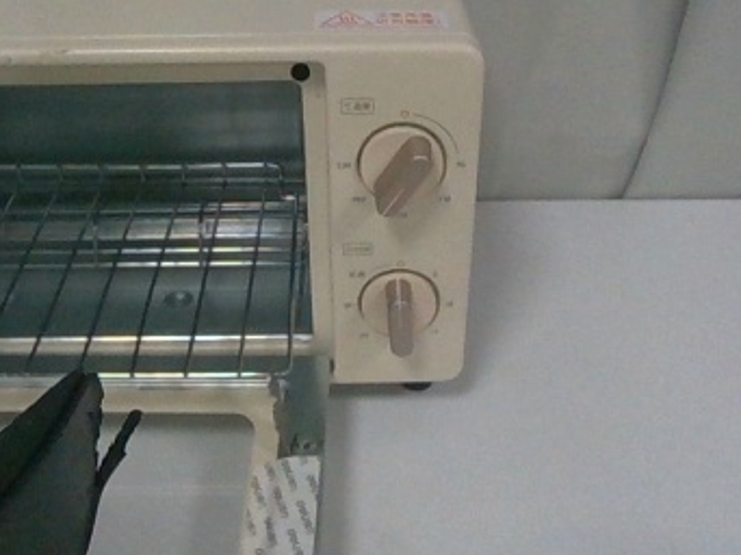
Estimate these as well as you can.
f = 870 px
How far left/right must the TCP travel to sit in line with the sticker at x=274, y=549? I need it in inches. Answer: 1.4 left
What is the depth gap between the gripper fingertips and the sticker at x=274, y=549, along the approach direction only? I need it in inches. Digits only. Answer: 5.7
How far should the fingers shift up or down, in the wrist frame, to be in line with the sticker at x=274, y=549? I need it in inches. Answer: 8.8 down
